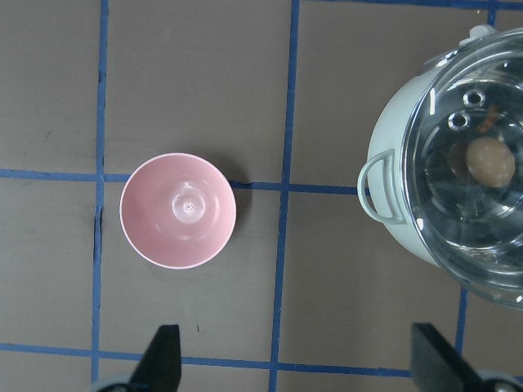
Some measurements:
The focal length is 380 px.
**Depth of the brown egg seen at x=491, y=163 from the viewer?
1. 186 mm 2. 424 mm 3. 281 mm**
2

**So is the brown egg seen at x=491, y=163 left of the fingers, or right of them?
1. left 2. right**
2

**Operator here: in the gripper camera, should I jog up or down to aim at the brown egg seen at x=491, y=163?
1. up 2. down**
1

